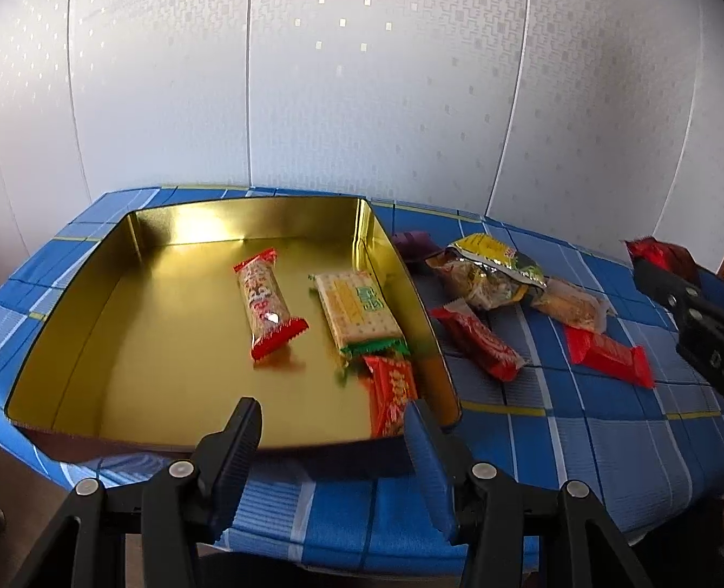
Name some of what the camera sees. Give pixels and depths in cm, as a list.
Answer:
- red-ended cracker bar (267, 308): 23.4 cm
- red pack (476, 341): 24.8 cm
- gold tin box (129, 286): 27.5 cm
- purple wrapper (412, 243): 33.4 cm
- green biscuit pack (357, 305): 25.6 cm
- red-orange bar (390, 392): 19.3 cm

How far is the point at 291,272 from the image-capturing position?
0.317 m

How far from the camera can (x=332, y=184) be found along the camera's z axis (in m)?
0.503

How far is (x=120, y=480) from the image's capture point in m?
0.137

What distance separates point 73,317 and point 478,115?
0.545 m

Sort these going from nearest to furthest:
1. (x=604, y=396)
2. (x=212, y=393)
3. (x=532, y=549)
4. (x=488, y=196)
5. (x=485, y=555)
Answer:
(x=485, y=555) → (x=532, y=549) → (x=212, y=393) → (x=604, y=396) → (x=488, y=196)

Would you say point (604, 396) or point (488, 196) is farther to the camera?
point (488, 196)

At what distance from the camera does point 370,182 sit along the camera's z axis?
0.498 meters

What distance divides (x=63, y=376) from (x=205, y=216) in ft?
0.736

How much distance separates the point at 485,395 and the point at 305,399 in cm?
13.1

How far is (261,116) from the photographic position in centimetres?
43.7

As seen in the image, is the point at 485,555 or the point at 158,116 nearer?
the point at 485,555

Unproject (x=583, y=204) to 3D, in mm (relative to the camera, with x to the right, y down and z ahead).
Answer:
(393, -163, 479)

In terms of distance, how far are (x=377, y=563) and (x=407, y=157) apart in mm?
488

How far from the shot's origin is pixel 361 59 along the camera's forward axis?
0.382 meters

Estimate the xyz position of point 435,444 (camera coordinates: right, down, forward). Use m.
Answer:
(0.021, 0.041, 0.084)

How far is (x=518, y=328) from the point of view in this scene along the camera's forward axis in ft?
0.962

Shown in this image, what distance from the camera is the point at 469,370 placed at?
0.246m
